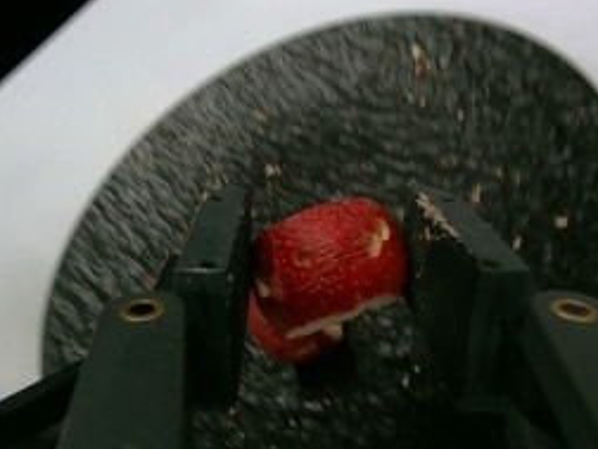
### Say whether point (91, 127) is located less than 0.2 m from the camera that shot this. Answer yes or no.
No.

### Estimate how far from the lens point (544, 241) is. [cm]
13.9 cm.

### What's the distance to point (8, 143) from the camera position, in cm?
39.0 cm.

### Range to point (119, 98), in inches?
13.7 in.

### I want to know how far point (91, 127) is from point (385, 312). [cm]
26.6 cm.

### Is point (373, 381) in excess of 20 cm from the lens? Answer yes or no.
No.

